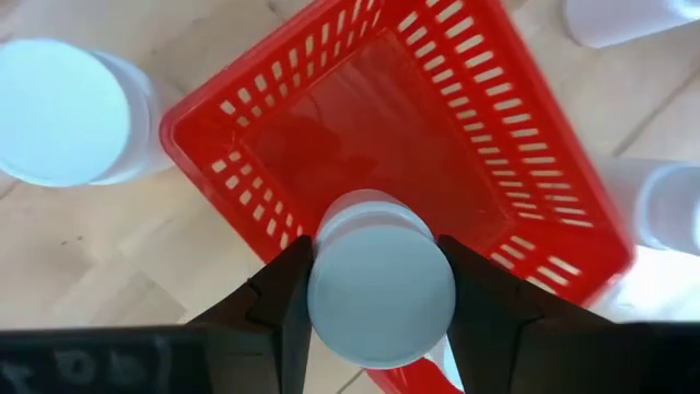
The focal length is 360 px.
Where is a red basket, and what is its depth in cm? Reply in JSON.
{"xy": [459, 131], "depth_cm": 17.7}
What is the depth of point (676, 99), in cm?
20.6
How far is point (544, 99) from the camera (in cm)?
12.8
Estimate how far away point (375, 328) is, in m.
0.085
